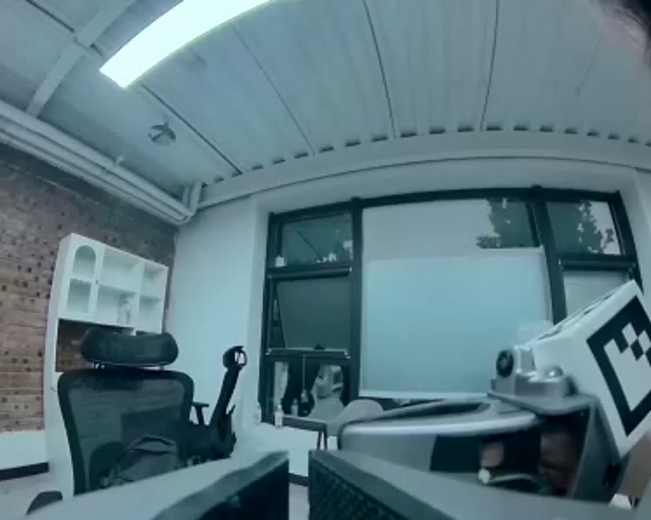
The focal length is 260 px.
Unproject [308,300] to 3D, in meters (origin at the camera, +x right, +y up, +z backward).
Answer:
(-0.150, -0.364, -2.393)

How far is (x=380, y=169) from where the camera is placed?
2.255 meters

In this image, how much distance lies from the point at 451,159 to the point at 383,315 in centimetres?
140.5

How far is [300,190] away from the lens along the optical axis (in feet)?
7.990

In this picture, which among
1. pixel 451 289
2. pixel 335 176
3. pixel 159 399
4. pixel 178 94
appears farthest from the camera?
pixel 335 176

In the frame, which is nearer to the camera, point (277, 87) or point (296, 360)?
point (277, 87)

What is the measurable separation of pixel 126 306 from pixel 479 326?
299.6 cm

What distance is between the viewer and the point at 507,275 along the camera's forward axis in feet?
6.592

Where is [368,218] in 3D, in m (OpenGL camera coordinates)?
(0.395, 0.392, -2.497)

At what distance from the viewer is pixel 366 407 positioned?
1.616m

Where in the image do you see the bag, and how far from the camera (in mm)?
(140, 458), 565 mm

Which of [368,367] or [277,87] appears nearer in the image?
[277,87]

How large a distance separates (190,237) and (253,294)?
3.558ft

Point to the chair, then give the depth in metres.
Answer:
[124,402], 0.695 metres

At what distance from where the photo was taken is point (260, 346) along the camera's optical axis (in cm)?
230.3

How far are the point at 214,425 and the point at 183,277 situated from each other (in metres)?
1.694

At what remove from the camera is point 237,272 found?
2.373 metres

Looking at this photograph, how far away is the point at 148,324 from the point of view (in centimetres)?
206.9

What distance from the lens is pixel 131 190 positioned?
6.602ft
